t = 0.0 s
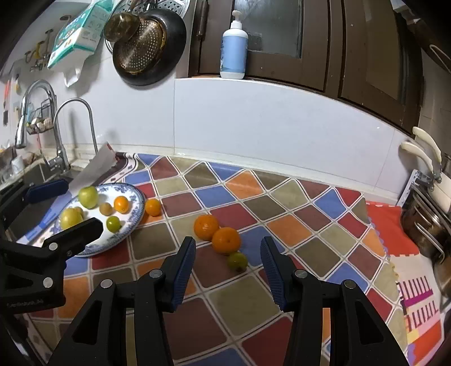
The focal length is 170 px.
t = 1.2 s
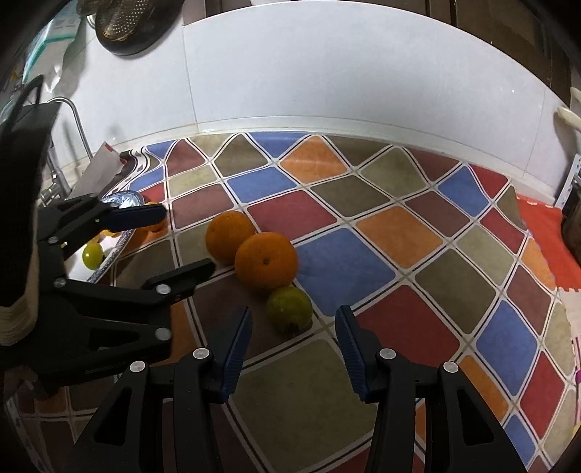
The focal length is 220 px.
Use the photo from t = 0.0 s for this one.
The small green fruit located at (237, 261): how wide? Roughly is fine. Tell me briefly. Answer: Best guess: 30mm.
